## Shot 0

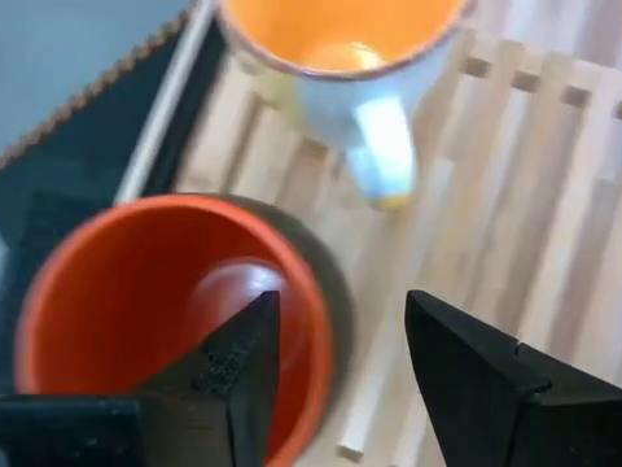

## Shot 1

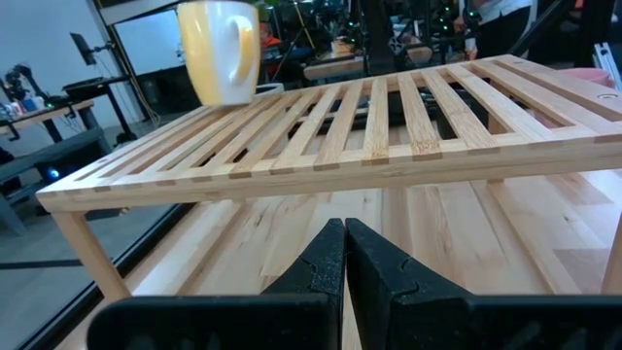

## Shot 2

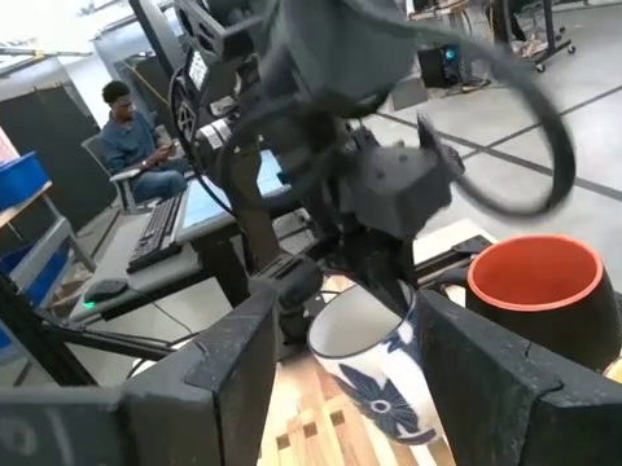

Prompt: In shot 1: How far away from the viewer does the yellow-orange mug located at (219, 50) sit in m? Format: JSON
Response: {"answer_m": 0.332}

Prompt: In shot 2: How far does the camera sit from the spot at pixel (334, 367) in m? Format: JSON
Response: {"answer_m": 0.282}

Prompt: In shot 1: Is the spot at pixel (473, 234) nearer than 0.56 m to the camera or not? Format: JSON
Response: {"answer": true}

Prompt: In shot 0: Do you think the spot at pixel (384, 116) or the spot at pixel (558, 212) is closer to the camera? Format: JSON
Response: {"answer": "spot at pixel (384, 116)"}

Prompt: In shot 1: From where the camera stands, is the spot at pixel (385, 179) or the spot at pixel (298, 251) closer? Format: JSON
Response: {"answer": "spot at pixel (385, 179)"}

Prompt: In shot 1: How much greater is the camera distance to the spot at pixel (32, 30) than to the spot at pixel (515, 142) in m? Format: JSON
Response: {"answer_m": 3.606}

